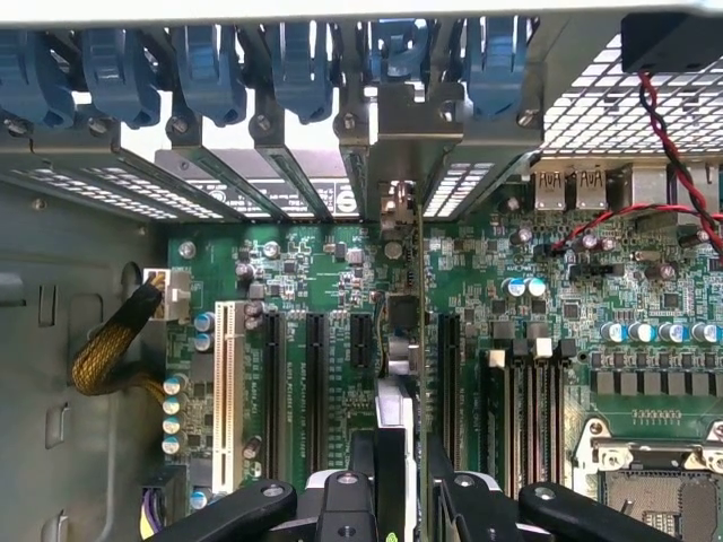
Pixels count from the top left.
The scene depth at the spot at pixel column 172, row 184 is 14.6 centimetres.
The camera is separated from the spot at pixel column 116, row 113 by 9.9 centimetres.
Of the two, the spot at pixel column 288, row 189 and the spot at pixel column 562, row 349, the one nearest the camera is the spot at pixel column 288, row 189.
The estimated depth of the spot at pixel column 73, row 259 from the camera is 16.3 centimetres.
The distance between the lens and the spot at pixel column 719, row 183 is 17.8 centimetres.
The range from the camera to the spot at pixel column 585, row 288 is 20.7 centimetres.
Straight-line distance, the spot at pixel column 172, row 184 to the spot at pixel column 562, row 349: 16.6 centimetres.
From the spot at pixel column 116, row 113 to the spot at pixel column 73, row 259 it is 8.8 centimetres.
